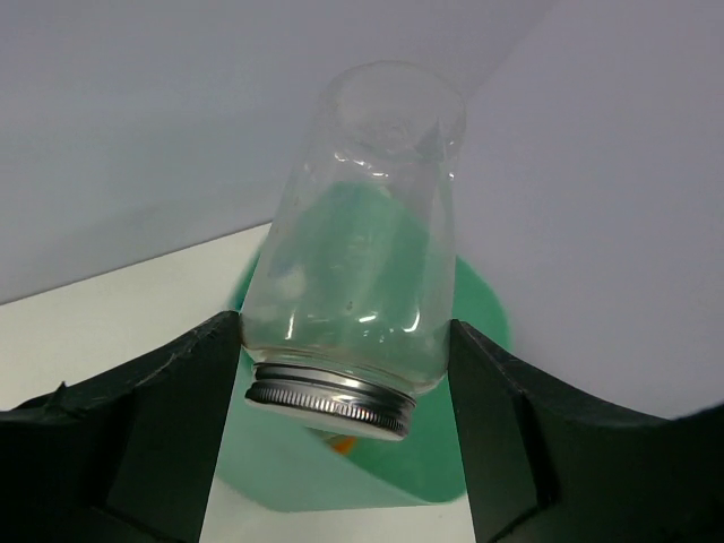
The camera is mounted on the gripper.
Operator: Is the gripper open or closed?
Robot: Closed around an object
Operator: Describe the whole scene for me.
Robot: Two dark gripper fingers hold a clear, empty-looking jar with its silver-rimmed lid pointing toward the bottom of the photo. Behind it is a green container with something orange partly visible inside. The container sits on a pale surface next to plain greyish walls.
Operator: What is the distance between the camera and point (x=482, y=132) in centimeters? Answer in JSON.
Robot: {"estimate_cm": 67.2}
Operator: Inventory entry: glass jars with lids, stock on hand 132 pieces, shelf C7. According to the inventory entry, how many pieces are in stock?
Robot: The entry lists 132 pieces in stock.
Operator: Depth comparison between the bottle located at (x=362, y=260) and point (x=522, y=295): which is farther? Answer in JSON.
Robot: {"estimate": "point (x=522, y=295)"}
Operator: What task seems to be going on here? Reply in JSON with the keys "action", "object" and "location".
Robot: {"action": "moving or placing", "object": "clear jar with a metal lid", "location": "at a green container"}
